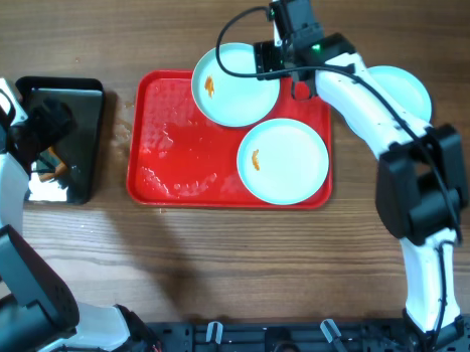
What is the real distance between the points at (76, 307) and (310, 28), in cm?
49.1
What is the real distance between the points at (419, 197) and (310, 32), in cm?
30.9
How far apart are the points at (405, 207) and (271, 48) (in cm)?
40.9
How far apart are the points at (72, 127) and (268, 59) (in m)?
0.36
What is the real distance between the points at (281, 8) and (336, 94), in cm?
17.6
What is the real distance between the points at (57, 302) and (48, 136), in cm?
40.0
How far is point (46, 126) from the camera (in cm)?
76.2
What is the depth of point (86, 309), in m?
0.59
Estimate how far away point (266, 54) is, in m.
0.81
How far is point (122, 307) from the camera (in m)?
0.71
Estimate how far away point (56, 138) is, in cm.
77.1
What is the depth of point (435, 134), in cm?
51.6
